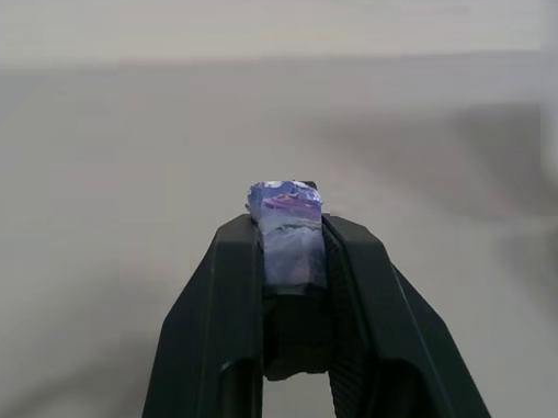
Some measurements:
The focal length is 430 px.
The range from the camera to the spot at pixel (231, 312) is 6.4 cm.
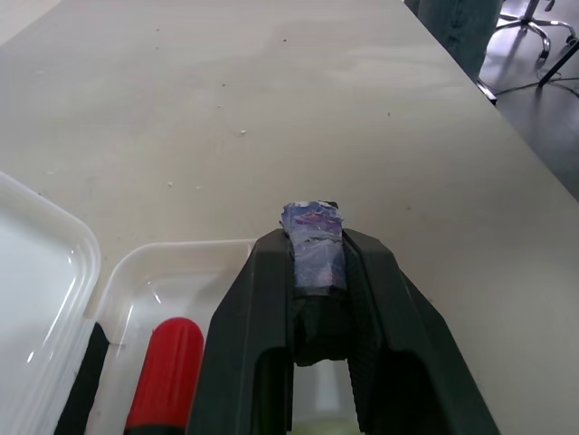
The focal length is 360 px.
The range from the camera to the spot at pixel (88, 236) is 13.6 cm.
